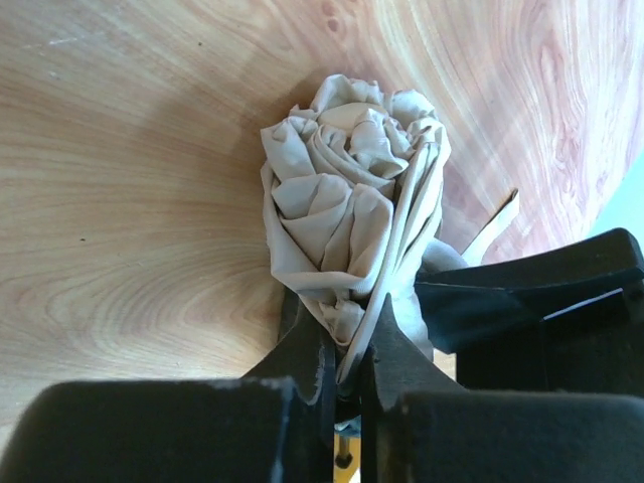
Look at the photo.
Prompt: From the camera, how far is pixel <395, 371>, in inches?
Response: 3.1 inches

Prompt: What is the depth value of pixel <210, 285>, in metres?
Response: 0.146 metres

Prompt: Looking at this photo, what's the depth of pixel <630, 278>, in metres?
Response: 0.155 metres

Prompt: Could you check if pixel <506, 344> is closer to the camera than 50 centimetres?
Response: Yes

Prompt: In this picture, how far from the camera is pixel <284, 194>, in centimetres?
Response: 12.0 centimetres

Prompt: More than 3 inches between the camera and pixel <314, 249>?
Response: Yes

